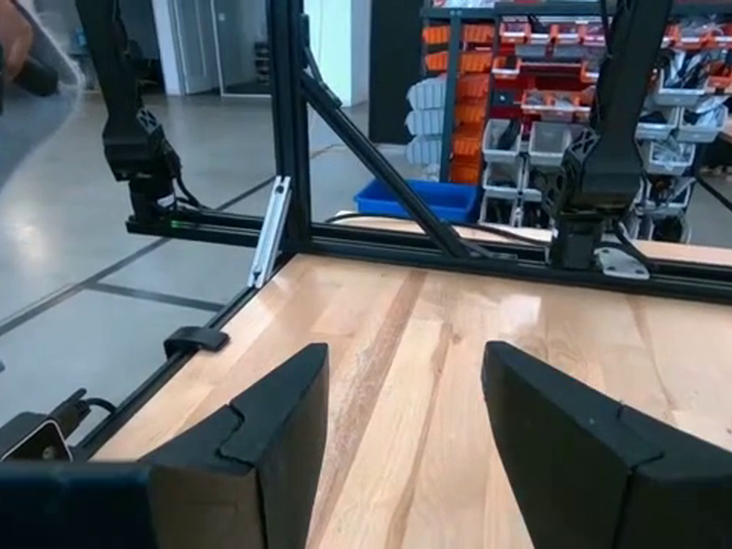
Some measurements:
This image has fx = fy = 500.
(1) what is the distance from camera to the spot at [426, 371] minus the distance to the spot at [453, 458]
(a) 167 millimeters
(b) 29 millimeters
(c) 93 millimeters
(d) 52 millimeters
Solution: c
(2) depth check: the spot at [130, 319] beyond the spot at [430, 385]?
(a) Yes
(b) No
Solution: a
(3) Of the spot at [668, 296] and the spot at [595, 57], which lies nearer to the camera?
(a) the spot at [668, 296]
(b) the spot at [595, 57]
Solution: a
(4) Say the depth of the spot at [75, 246].
(a) 1354 millimeters
(b) 2868 millimeters
Solution: b
